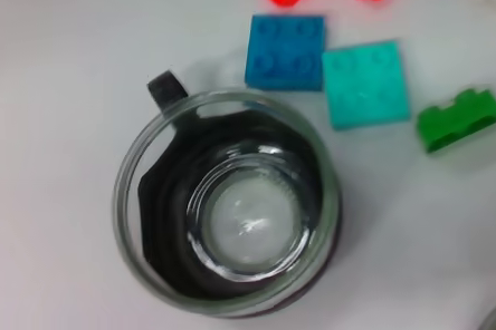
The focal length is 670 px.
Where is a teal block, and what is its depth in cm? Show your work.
Pixel: (364, 79)
Edge pixels: (326, 92), (405, 79)
Span in pixels = √((405 − 326)² + (92 − 79)²) = 80 px
Real span ≈ 3.2 cm
Depth = focal length × real span / span in pixels = 670 × 3.2 / 80 = 26.8 cm
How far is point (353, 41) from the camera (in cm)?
29.0
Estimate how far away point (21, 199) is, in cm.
28.5
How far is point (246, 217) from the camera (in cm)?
26.2
